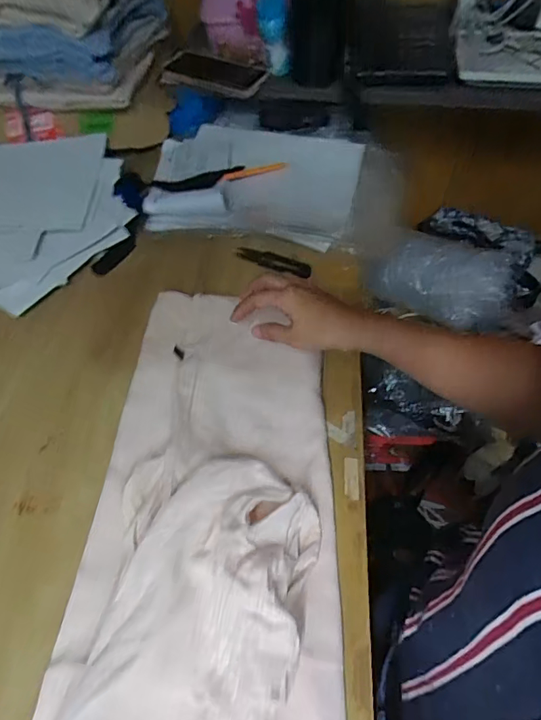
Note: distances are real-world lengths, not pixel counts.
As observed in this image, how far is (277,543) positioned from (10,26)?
27.34 inches

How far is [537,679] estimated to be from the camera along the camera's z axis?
18.3 centimetres

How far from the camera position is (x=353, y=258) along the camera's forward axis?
567 mm

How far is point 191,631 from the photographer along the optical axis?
0.311 meters

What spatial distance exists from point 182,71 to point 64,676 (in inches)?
31.71

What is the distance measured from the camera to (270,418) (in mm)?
431

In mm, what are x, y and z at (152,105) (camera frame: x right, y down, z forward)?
(-169, -366, 669)

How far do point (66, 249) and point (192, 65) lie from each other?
0.411 meters

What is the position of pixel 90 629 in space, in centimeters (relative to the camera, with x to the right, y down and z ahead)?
(-12.7, 19.0, 32.9)

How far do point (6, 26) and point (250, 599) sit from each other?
28.39 inches

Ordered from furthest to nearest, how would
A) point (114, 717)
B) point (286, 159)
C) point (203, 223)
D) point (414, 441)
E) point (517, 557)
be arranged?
point (414, 441)
point (286, 159)
point (203, 223)
point (114, 717)
point (517, 557)

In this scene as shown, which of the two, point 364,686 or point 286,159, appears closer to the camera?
point 364,686

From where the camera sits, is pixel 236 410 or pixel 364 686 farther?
pixel 236 410

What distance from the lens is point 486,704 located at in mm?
223

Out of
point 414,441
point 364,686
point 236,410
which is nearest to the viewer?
point 364,686

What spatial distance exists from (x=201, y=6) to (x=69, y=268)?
46.7 centimetres

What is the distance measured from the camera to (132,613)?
1.013 feet

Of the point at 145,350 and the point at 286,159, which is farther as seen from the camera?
the point at 286,159

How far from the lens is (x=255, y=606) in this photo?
0.303 meters

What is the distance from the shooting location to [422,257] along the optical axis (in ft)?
2.672

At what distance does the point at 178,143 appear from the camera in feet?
2.299

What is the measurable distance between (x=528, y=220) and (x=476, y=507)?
72.4 centimetres

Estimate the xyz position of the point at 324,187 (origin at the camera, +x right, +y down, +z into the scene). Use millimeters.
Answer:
(80, -257, 692)
